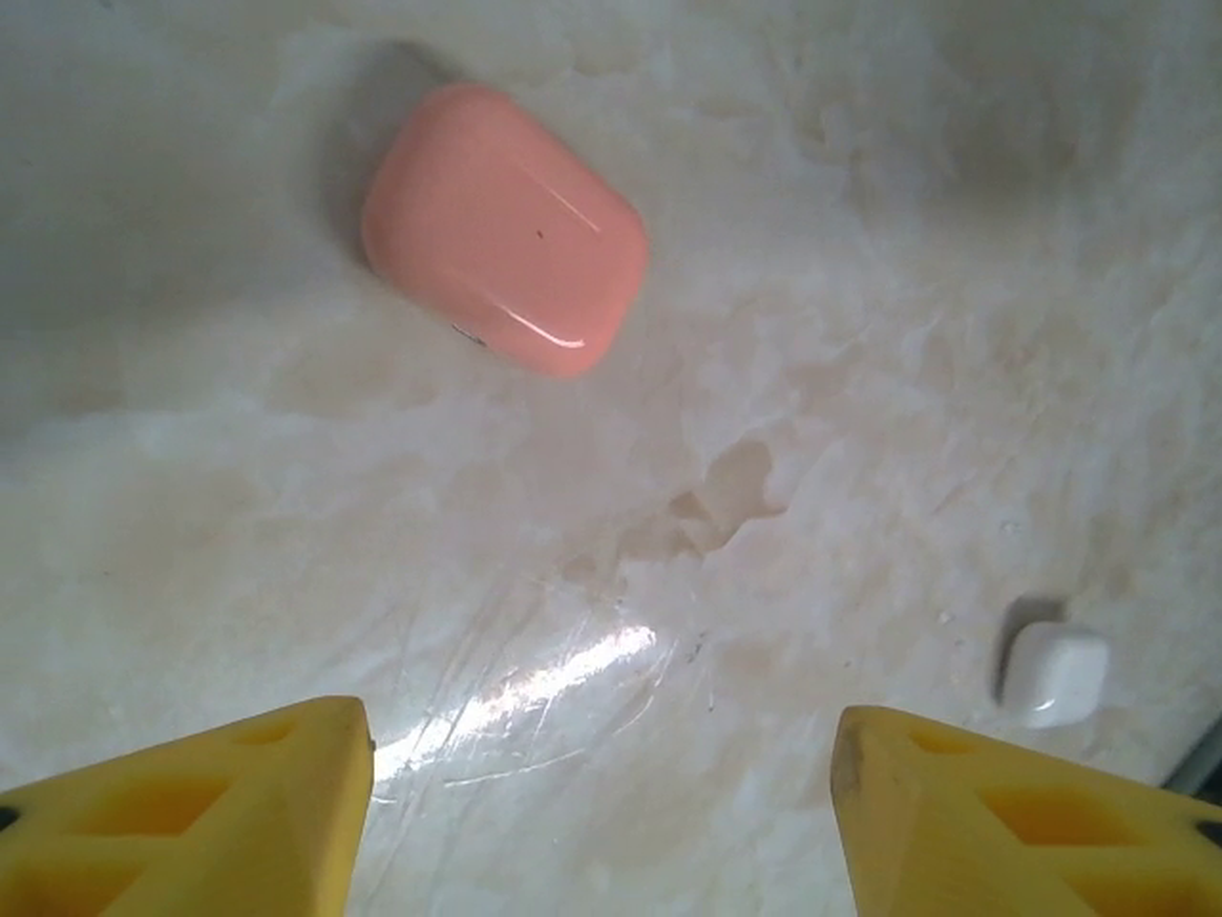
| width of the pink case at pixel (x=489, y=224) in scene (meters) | 0.06 |
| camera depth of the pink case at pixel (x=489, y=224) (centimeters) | 15 |
